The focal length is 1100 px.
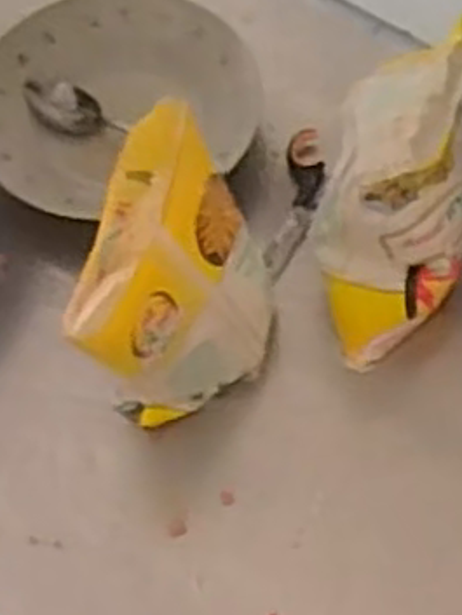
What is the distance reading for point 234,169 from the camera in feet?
2.55

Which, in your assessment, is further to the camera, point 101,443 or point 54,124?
point 54,124

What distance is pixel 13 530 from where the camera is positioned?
686 millimetres

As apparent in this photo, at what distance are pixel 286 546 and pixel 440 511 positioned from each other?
0.10 m

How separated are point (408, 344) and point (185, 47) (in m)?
0.27

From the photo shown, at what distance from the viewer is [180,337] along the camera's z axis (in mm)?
634

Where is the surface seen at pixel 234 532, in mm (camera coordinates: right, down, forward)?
(2, 137, 665)

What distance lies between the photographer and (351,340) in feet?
2.33

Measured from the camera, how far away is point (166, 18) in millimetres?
823

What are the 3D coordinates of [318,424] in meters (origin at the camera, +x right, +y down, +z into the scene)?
(0.056, 0.075, 0.701)

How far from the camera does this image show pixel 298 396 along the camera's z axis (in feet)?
2.35

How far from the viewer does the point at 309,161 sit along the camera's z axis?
803 millimetres

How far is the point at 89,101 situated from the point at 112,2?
2.90 inches

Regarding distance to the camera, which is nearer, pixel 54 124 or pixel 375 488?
pixel 375 488

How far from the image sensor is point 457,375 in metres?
0.71

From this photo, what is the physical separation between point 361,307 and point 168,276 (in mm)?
159

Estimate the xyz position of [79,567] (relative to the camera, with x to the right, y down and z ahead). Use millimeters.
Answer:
(-91, 158, 668)

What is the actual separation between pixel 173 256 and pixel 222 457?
15.7 cm

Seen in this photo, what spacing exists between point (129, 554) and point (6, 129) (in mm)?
317

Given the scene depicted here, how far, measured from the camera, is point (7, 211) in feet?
2.55
